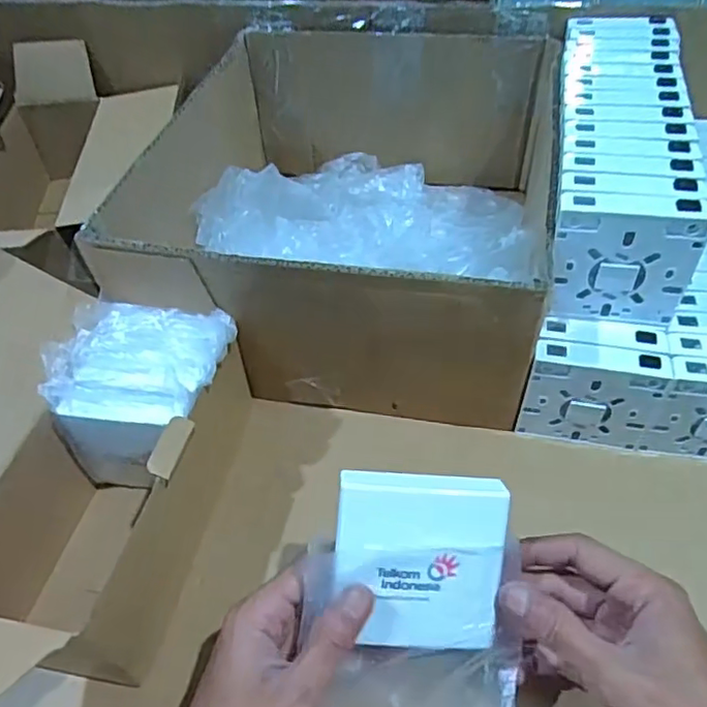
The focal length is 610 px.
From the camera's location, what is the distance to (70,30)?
24.66 inches

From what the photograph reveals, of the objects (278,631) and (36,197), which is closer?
(278,631)

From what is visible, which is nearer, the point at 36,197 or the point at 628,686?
the point at 628,686

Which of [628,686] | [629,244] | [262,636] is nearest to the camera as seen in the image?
[628,686]

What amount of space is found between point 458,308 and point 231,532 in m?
0.22

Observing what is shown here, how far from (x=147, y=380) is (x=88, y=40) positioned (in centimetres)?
44.0

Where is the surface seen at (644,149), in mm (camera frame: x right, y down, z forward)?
(191, -134, 400)

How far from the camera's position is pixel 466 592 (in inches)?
12.24

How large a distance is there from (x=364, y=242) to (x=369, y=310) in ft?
0.36

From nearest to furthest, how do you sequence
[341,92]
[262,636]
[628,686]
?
[628,686] → [262,636] → [341,92]

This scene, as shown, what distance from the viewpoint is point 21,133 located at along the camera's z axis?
64.9 cm

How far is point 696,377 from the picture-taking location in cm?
38.9

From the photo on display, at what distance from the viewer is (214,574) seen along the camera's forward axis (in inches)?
15.93

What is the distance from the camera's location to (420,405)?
0.46 meters

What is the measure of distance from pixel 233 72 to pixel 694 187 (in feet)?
1.38

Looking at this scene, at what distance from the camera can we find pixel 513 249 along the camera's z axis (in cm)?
43.2

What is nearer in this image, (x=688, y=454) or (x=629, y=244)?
(x=629, y=244)

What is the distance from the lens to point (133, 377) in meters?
0.39

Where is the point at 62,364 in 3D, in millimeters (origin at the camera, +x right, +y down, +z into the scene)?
(-188, 7, 395)

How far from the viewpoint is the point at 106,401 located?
0.38m

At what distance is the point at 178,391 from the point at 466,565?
0.649 ft

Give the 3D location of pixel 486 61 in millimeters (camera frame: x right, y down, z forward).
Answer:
(125, -274, 573)

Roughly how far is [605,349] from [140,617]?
1.114ft
